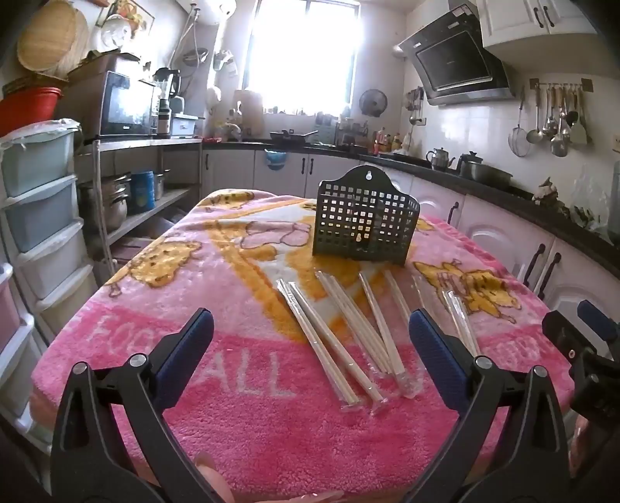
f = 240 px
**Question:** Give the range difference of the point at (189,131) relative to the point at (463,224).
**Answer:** Measured from the camera, the point at (189,131) sits behind the point at (463,224) by 0.73 metres.

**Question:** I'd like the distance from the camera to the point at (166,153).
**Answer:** The estimated depth of the point at (166,153) from the camera is 1.58 metres.

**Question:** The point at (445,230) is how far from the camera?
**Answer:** Seen from the camera, the point at (445,230) lies at a depth of 0.67 metres.

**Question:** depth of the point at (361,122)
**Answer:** Along the camera's viewing axis, the point at (361,122) is 2.15 metres out.

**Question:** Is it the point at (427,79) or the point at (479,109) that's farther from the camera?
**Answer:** Between the point at (427,79) and the point at (479,109), the object deeper in the scene is the point at (427,79).

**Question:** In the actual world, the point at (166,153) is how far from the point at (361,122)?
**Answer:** Between the point at (166,153) and the point at (361,122), the distance is 1.85 metres.

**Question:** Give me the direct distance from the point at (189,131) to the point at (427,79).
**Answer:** Measured point to point, the point at (189,131) and the point at (427,79) are 1.87 metres apart.

